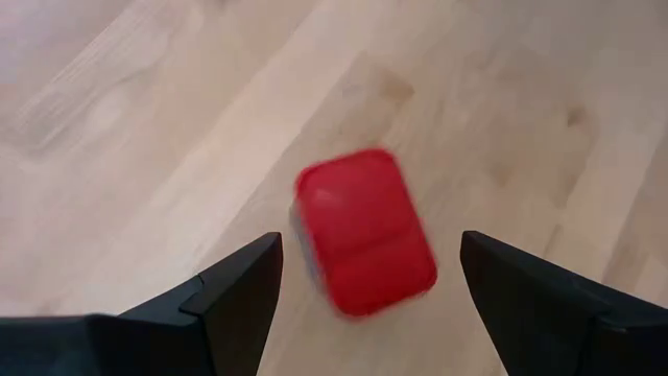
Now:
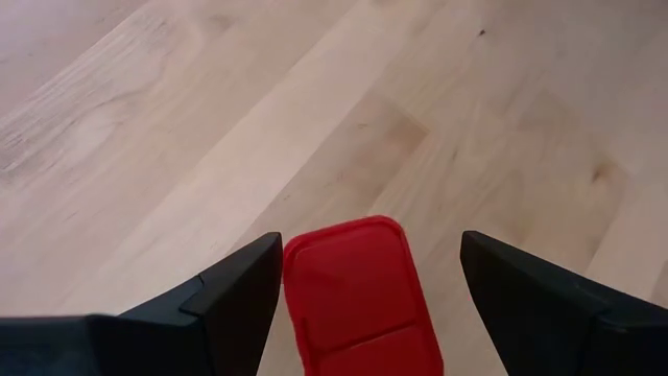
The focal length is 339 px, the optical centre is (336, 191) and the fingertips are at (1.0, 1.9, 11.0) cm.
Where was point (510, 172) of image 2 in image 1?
[492, 120]
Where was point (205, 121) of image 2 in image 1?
[211, 91]
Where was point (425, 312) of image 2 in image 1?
[419, 226]
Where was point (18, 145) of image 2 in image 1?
[49, 120]
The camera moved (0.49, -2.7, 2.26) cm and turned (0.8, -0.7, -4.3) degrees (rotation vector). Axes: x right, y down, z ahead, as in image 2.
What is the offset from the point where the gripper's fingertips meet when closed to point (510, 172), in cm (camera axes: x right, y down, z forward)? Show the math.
Match in image 1: (492, 120)
Lens distortion: small
With the camera's turn undone = (492, 120) rotated by (-0.8, 0.7, 4.3) degrees = (501, 137)
Parallax in y = 137 - 172 = -35 px
Pixels from centre = 137 - 191 = -54 px
Depth = (focal length · move down - pixels from centre · move ahead) / parallax = (339 · (-2.7) - (-54) · 2.26) / (-35) = (-915.3 - (-122.04)) / (-35) = -793.26 / (-35) = 22.7 cm
Right of the camera ≈ 11.8 cm
Down from the camera ≈ -1.2 cm
Offset = (right, down, depth) - fingertips = (11.8, -1.2, 22.7) - (1.0, 1.9, 11.0) = (10.8, -3.1, 11.7) cm
Between the fingers? no
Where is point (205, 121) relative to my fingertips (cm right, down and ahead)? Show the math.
Match in image 1: (211, 91)
Lens distortion: small
With the camera's turn undone = (211, 91) rotated by (-0.8, 0.7, 4.3) degrees = (224, 88)
Parallax in y = 88 - 121 = -33 px
Pixels from centre = 88 - 191 = -103 px
Depth = (focal length · move down - pixels from centre · move ahead) / parallax = (339 · (-2.7) - (-103) · 2.26) / (-33) = (-915.3 - (-232.78)) / (-33) = -682.52 / (-33) = 20.7 cm
Right of the camera = (x - centre x) · depth / focal length = (205 - 336) · 20.7 / 339 = -8.0 cm
Down from the camera = (y - centre y) · depth / focal length = (121 - 191) · 20.7 / 339 = -4.3 cm
Offset = (right, down, depth) - fingertips = (-8.0, -4.3, 20.7) - (1.0, 1.9, 11.0) = (-9.0, -6.2, 9.7) cm
Between the fingers? no
